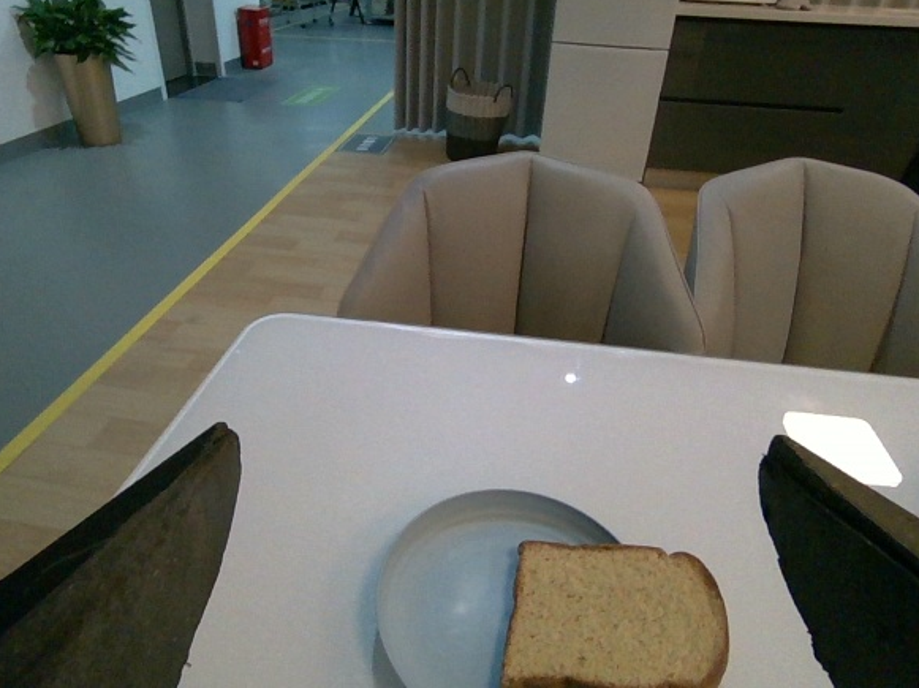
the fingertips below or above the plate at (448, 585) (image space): above
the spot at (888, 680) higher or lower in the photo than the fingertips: lower
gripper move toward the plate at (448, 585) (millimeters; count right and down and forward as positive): [-1, +347, +235]
